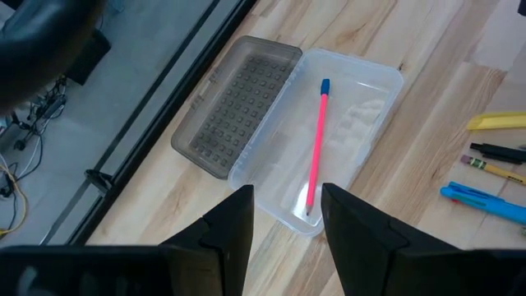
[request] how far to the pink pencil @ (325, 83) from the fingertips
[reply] ~28.1 cm
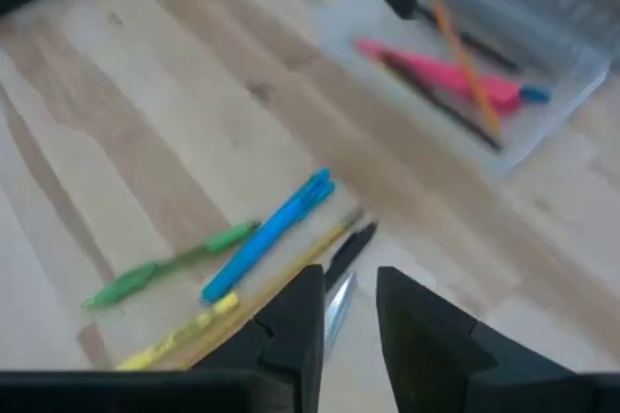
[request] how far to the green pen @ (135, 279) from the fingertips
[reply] ~25.0 cm
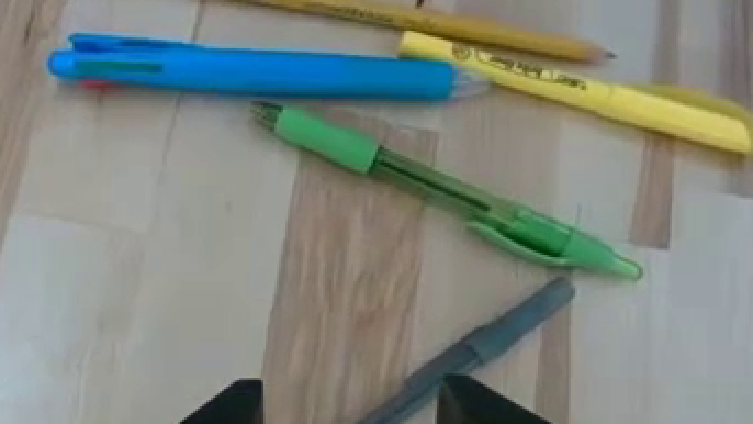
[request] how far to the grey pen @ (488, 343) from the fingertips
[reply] ~13.5 cm
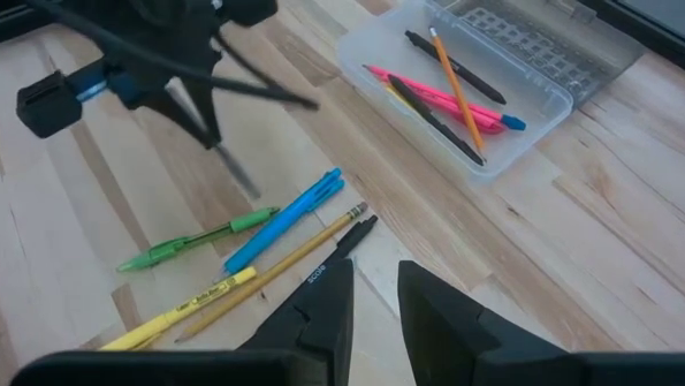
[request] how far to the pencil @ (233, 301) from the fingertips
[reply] ~21.9 cm
